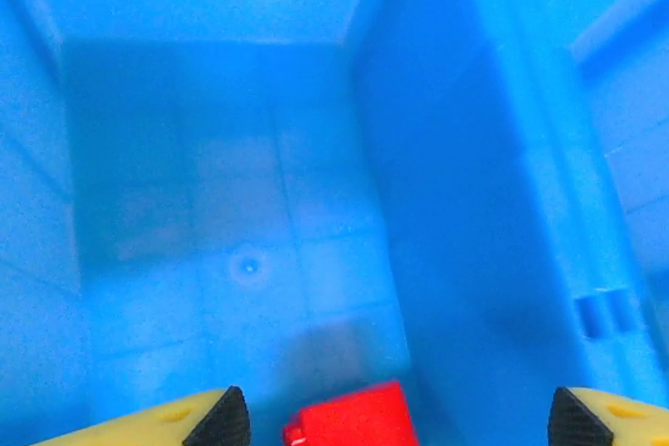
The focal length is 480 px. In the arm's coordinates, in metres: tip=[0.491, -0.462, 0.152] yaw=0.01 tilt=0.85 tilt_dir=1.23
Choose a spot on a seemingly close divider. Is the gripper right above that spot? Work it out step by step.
Seemingly close divider: at (450, 247)
Spot straight below the gripper: (311, 408)
Error right in the image ≈ 0.041 m
Error up in the image ≈ 0.055 m
Image right, in the arm's axes = (cos(yaw), sin(yaw)) = (cos(0.01), sin(0.01)) = (1.000, 0.010)
Image up, in the arm's axes = (-sin(yaw), cos(yaw)) = (-0.010, 1.000)
Move = error right × image right + error up × image up = 0.041 × (1.000, 0.010) + 0.055 × (-0.010, 1.000) = (0.040, 0.055) m
Target = tip + move = (0.491, -0.462) + (0.040, 0.055) = (0.531, -0.407) m
Length of the move = √(0.040² + 0.055²) = 0.068 m
Lined up (within 0.02 m)? 0.068 ≥ 0.02, so no
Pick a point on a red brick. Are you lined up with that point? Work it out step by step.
Red brick: at (353, 440)
Spot straight below the gripper: (311, 408)
Error right in the image ≈ 0.015 m
Error up in the image ≈ -0.010 m
Image right, in the arm's axes = (cos(yaw), sin(yaw)) = (cos(0.01), sin(0.01)) = (1.000, 0.010)
Image up, in the arm's axes = (-sin(yaw), cos(yaw)) = (-0.010, 1.000)
Move = error right × image right + error up × image up = 0.015 × (1.000, 0.010) + (-0.010) × (-0.010, 1.000) = (0.015, -0.010) m
Target = tip + move = (0.491, -0.462) + (0.015, -0.010) = (0.506, -0.472) m
Length of the move = √(0.015² + (-0.010)²) = 0.018 m
Lined up (within 0.02 m)? 0.018 < 0.02, so yes
